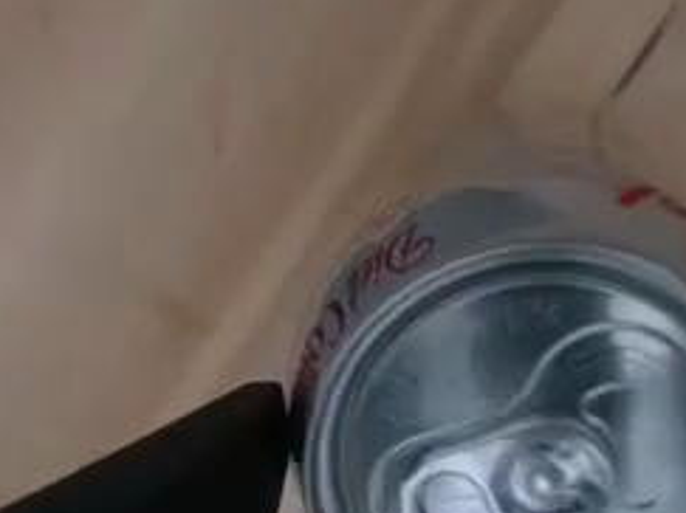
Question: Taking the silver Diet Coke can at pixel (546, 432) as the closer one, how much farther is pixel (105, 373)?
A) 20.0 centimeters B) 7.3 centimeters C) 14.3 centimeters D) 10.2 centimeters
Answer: C) 14.3 centimeters

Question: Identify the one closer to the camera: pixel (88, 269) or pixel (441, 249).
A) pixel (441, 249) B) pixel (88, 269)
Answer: A) pixel (441, 249)

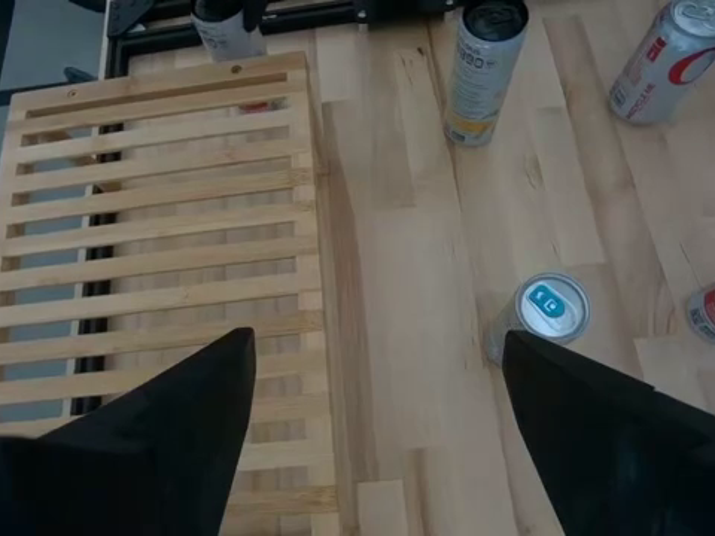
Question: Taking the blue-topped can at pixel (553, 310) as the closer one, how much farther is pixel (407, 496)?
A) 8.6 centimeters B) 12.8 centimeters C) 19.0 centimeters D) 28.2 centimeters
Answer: A) 8.6 centimeters

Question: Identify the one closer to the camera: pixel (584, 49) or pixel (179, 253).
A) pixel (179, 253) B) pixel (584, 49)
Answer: A) pixel (179, 253)

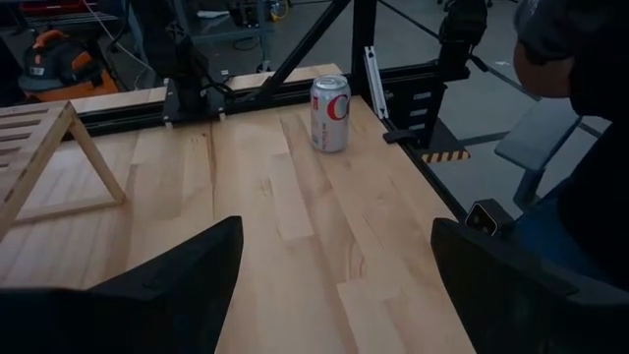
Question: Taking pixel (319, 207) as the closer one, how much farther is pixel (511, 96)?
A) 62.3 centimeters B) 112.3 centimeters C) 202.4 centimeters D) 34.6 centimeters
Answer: C) 202.4 centimeters

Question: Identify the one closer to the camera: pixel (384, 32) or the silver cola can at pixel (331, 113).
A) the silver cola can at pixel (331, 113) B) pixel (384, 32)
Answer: A) the silver cola can at pixel (331, 113)

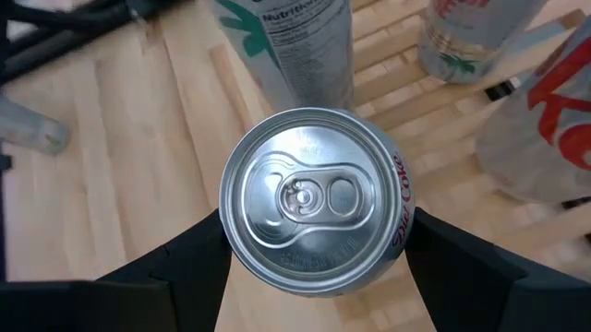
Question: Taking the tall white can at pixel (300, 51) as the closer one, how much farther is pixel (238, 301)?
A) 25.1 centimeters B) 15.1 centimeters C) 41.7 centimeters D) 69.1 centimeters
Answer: A) 25.1 centimeters

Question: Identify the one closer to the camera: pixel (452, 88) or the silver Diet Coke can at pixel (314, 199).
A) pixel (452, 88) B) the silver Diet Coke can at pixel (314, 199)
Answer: B) the silver Diet Coke can at pixel (314, 199)

